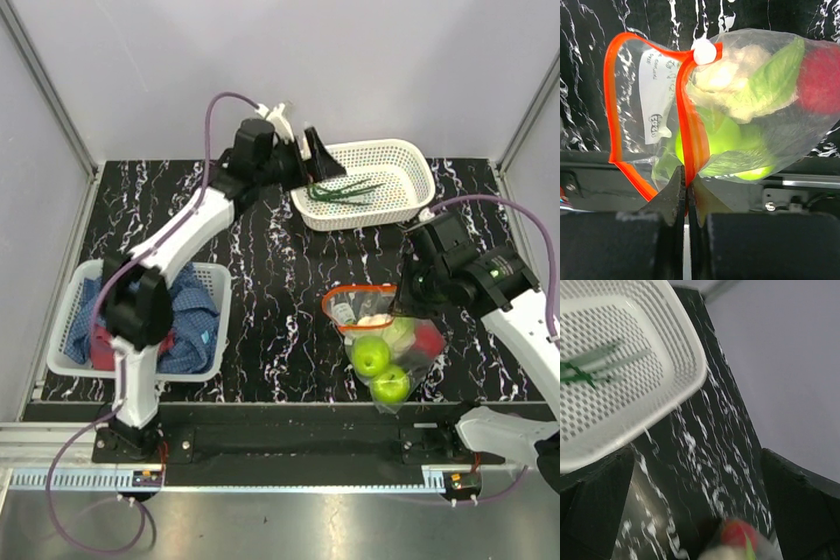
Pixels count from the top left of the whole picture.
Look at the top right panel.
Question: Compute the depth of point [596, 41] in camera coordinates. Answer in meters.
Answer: 0.370

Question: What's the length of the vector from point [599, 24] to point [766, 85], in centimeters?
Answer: 29.6

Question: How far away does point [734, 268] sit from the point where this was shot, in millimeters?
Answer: 29

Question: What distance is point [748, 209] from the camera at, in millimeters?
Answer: 414

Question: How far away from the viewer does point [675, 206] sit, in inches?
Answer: 3.3

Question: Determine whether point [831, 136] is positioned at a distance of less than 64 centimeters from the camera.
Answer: Yes.

